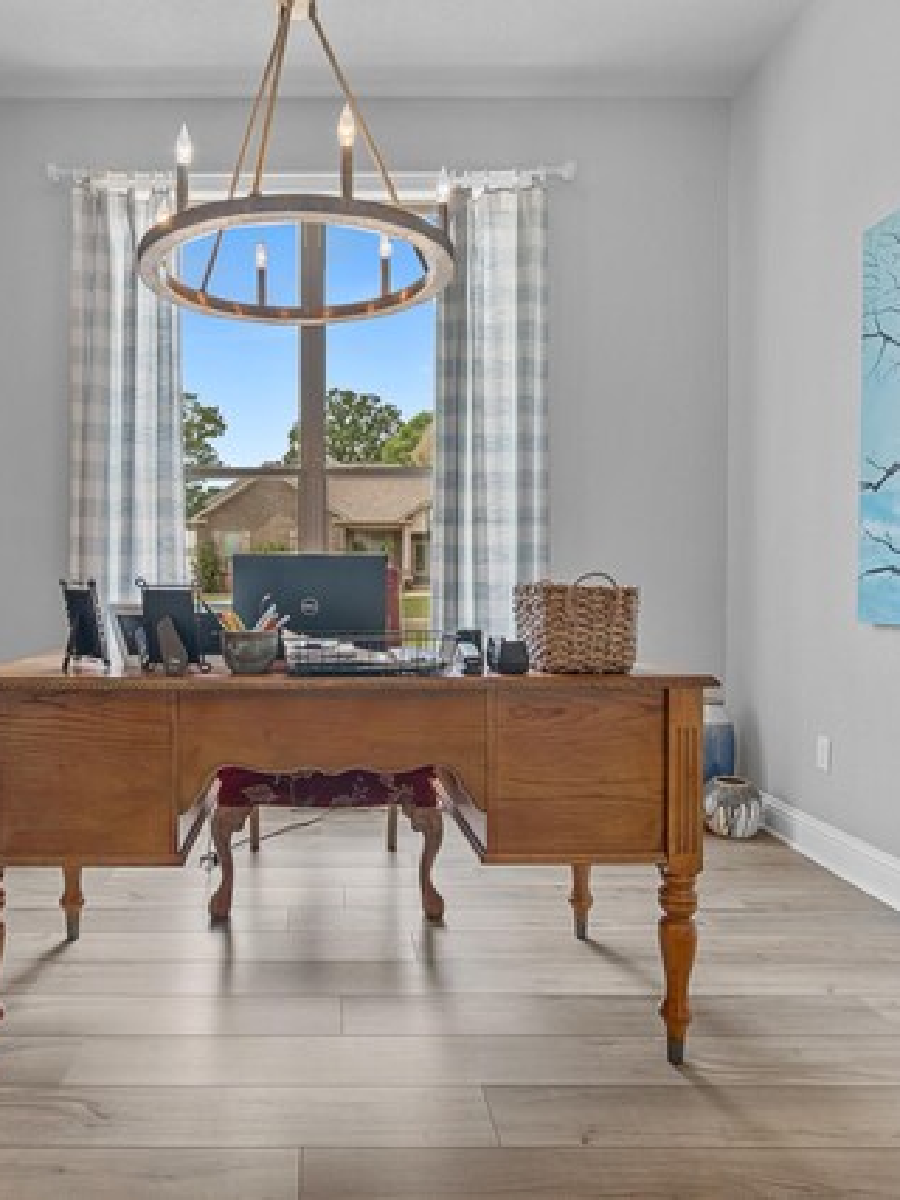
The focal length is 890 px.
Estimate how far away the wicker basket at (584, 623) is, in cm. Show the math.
Edges: (514, 623), (639, 623)
Real size ≈ 25.8 cm
Size in pixels = 639 - 514 = 125 px
Depth = focal length * real size / size in pixels = 890 * 25.8 / 125 = 183.7 cm
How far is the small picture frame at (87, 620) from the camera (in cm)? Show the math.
Edges: (66, 580), (76, 664)
Real size ≈ 18.8 cm
Size in pixels = sqrt((76 - 66)^2 + (664 - 580)^2) = 85 px
Depth = focal length * real size / size in pixels = 890 * 18.8 / 85 = 196.8 cm
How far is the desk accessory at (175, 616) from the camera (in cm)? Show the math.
Edges: (143, 578), (153, 665)
Real size ≈ 18.4 cm
Size in pixels = sqrt((153 - 143)^2 + (665 - 578)^2) = 88 px
Depth = focal length * real size / size in pixels = 890 * 18.4 / 88 = 186.1 cm
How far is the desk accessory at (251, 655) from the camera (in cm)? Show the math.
Edges: (221, 652), (281, 652)
Real size ≈ 12.3 cm
Size in pixels = 281 - 221 = 60 px
Depth = focal length * real size / size in pixels = 890 * 12.3 / 60 = 182.4 cm
